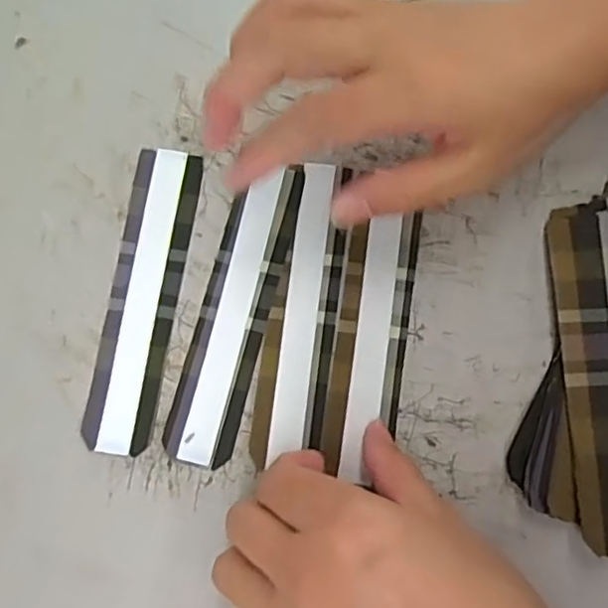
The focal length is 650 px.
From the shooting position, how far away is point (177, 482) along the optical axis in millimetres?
286

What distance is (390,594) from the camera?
200mm

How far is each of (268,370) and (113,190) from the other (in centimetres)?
11.4

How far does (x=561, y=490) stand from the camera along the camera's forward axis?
26.7 centimetres

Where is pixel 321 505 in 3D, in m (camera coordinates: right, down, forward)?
(0.006, 0.068, 0.217)

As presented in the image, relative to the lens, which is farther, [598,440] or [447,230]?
[447,230]

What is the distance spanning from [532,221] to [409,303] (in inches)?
2.71

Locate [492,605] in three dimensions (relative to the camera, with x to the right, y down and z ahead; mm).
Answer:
(57, 92, 196)

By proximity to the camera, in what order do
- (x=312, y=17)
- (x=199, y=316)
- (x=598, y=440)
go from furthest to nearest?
(x=199, y=316), (x=598, y=440), (x=312, y=17)

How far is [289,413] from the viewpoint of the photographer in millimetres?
287

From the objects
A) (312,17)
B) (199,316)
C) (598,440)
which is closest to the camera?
(312,17)

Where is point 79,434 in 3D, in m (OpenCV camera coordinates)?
(-0.100, 0.059, 0.289)

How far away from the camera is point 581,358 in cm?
27.6

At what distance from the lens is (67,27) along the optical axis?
12.92 inches

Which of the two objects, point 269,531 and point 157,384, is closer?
point 269,531

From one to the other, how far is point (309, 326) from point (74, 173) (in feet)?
0.449

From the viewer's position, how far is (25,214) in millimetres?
311

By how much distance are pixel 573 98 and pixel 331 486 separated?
16.8 centimetres

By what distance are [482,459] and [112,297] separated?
0.182 metres

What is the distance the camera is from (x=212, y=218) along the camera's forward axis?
307 mm

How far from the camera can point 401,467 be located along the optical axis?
25.7cm

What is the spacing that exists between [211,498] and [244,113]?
16.4 centimetres

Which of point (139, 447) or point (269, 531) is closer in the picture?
point (269, 531)
